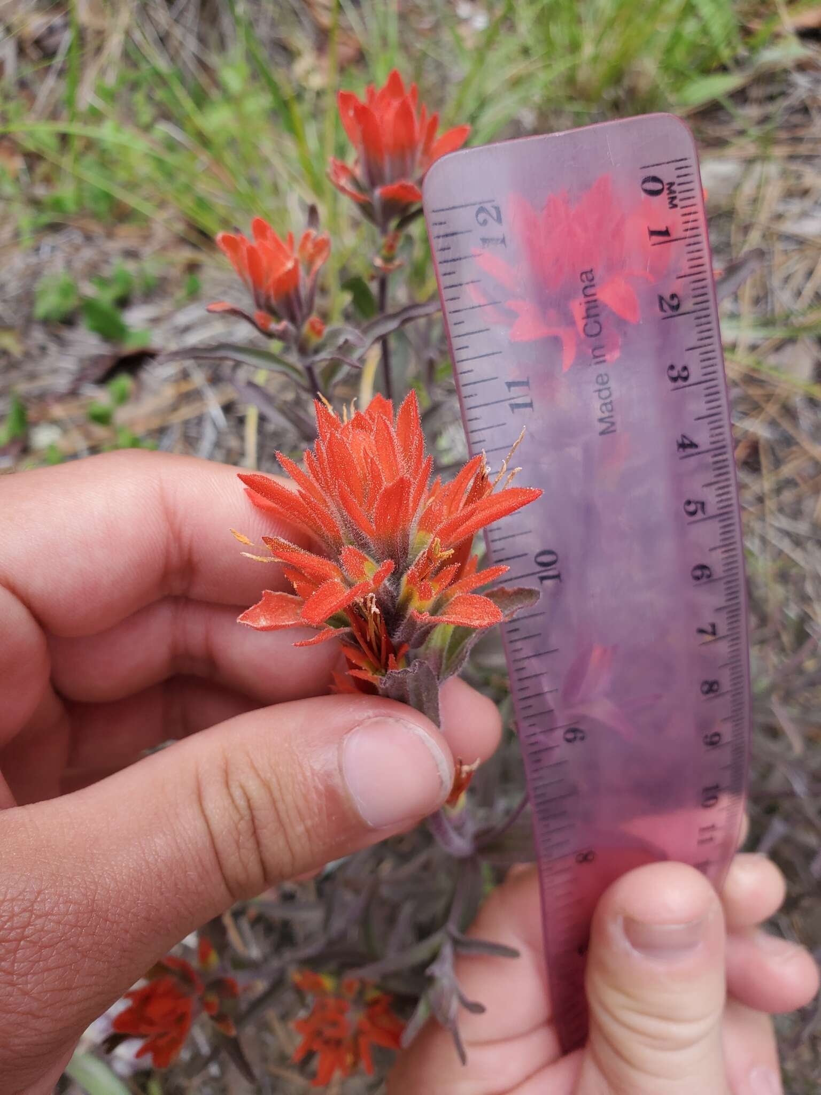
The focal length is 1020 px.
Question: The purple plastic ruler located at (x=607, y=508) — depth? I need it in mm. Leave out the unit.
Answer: 156

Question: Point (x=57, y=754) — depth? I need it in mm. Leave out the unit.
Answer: 192

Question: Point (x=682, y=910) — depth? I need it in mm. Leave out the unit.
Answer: 159

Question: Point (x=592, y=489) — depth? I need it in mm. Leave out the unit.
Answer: 155

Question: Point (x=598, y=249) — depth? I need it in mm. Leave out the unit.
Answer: 151

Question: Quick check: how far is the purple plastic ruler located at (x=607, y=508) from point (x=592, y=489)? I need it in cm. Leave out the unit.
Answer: 0.4

